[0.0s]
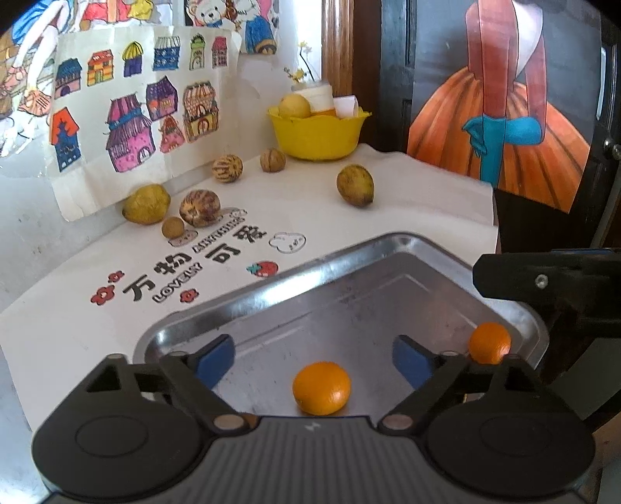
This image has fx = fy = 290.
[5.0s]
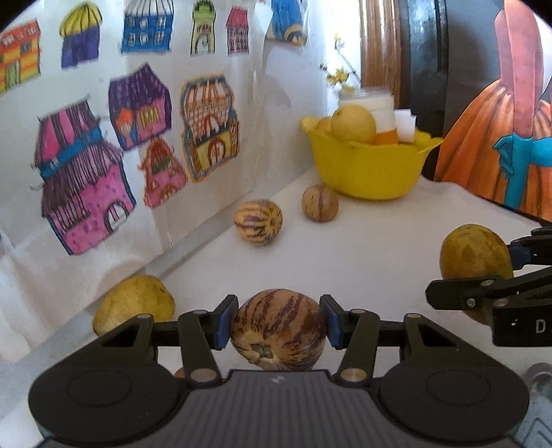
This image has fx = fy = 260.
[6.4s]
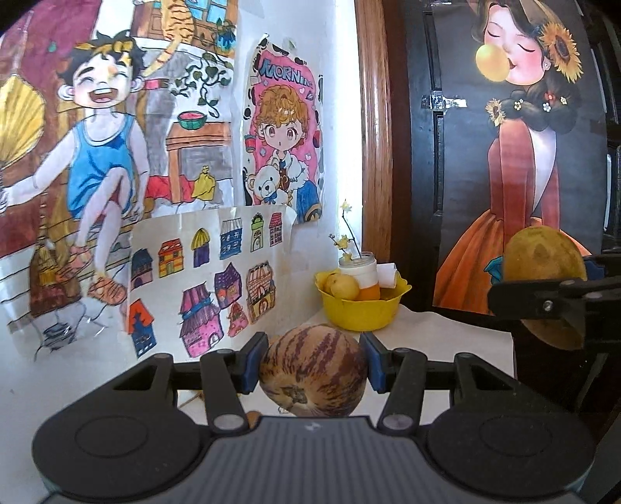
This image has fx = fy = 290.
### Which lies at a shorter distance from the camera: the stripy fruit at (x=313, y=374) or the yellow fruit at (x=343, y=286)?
the stripy fruit

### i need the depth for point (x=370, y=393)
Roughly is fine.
around 443 mm

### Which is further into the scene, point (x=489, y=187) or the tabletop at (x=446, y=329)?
point (x=489, y=187)

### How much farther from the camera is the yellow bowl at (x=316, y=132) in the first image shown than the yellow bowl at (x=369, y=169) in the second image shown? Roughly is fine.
177 mm

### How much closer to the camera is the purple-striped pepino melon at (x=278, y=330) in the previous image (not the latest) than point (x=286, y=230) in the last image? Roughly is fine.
456 mm

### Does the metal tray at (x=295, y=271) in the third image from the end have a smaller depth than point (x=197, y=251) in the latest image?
yes

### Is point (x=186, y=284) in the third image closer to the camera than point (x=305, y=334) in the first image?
no

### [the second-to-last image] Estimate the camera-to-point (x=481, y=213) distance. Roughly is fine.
around 325 mm

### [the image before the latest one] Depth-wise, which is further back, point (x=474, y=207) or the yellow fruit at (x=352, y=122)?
point (x=474, y=207)

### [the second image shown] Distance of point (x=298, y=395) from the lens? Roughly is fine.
around 52 mm

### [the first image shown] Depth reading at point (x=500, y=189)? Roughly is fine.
around 731 mm

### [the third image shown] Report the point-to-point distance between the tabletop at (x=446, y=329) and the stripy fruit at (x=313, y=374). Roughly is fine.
around 598 mm

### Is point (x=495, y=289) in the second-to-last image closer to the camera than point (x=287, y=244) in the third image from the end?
yes

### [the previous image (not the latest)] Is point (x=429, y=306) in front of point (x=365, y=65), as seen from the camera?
yes

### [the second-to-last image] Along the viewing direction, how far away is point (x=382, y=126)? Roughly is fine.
around 299 mm

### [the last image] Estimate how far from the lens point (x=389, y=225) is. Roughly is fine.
around 690 mm

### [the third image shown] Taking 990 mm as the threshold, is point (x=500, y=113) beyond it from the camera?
no

